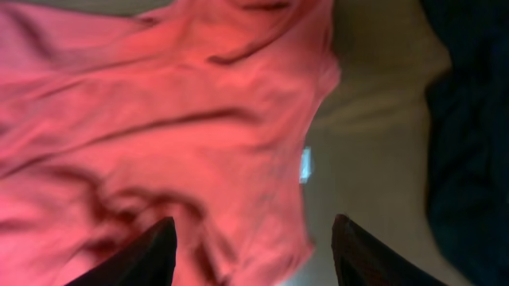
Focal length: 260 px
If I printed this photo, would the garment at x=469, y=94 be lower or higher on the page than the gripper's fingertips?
higher
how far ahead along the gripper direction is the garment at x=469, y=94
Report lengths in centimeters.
approximately 17.6 cm
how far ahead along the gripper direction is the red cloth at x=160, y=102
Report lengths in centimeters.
approximately 21.0 cm
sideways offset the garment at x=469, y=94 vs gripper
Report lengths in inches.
right: 8.3 in
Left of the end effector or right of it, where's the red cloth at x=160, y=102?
left
